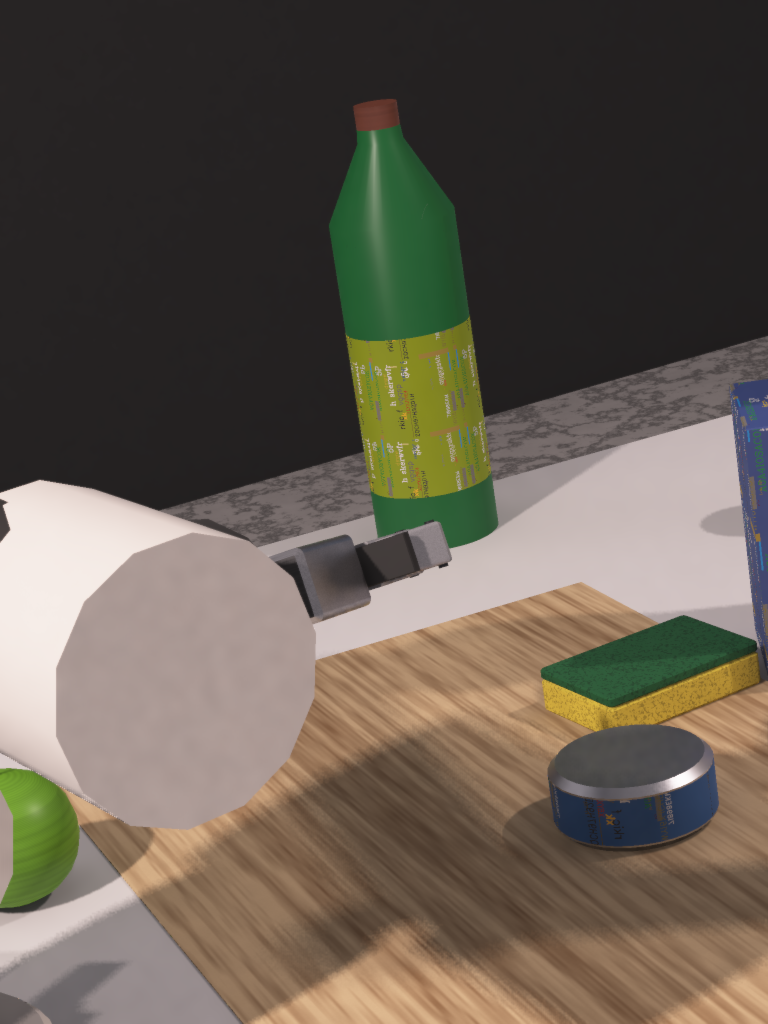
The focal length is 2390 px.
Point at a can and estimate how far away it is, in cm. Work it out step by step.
Location: (633, 787)
Edges: (551, 797), (715, 778)
Size in the image = √((715 − 551)² + (797 − 778)²) = 165 px
Actual size ≈ 8.3 cm
Distance from the camera = focal length × actual size ÷ size in the image = 2390 × 8.3 ÷ 165 = 120.2 cm
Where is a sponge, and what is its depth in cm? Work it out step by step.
Location: (651, 675)
Edges: (555, 712), (750, 639)
Size in the image = √((750 − 555)² + (712 − 639)²) = 208 px
Actual size ≈ 12.0 cm
Distance from the camera = focal length × actual size ÷ size in the image = 2390 × 12.0 ÷ 208 = 137.9 cm
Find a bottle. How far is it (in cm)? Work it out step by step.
Location: (410, 338)
Edges: (346, 333), (469, 316)
Size in the image = √((469 − 346)² + (333 − 316)²) = 124 px
Actual size ≈ 8.6 cm
Distance from the camera = focal length × actual size ÷ size in the image = 2390 × 8.6 ÷ 124 = 165.8 cm
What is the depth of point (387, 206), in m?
1.62
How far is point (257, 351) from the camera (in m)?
4.20
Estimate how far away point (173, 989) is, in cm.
112.9
